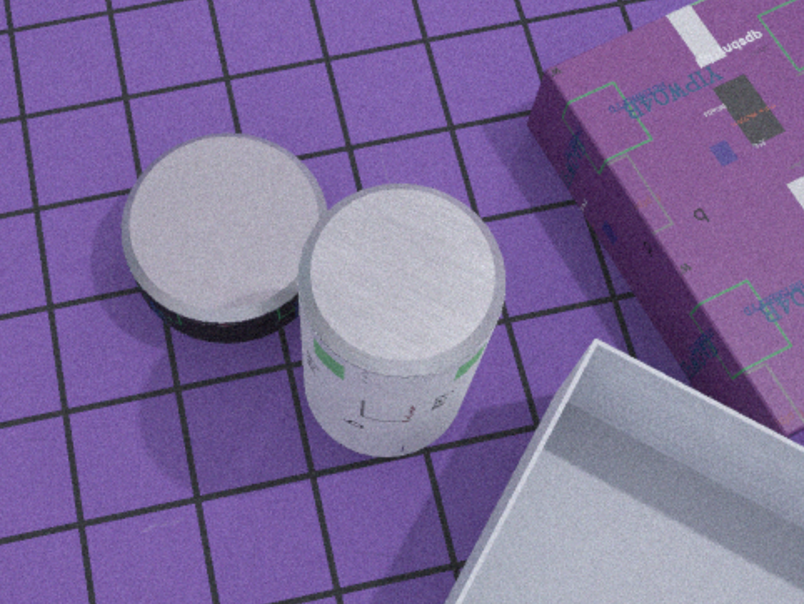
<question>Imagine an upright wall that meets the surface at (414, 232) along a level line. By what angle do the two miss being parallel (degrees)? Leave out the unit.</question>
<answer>90</answer>
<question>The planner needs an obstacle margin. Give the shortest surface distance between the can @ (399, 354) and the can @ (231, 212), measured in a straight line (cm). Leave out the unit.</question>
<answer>1.2</answer>
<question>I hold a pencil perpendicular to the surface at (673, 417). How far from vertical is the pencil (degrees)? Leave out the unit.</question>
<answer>90</answer>
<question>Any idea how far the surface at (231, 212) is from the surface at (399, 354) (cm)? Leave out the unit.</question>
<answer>13.8</answer>
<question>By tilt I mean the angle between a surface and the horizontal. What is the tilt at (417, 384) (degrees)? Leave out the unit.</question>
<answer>90</answer>
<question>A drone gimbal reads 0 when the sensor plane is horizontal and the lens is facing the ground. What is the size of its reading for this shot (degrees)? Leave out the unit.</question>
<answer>21</answer>
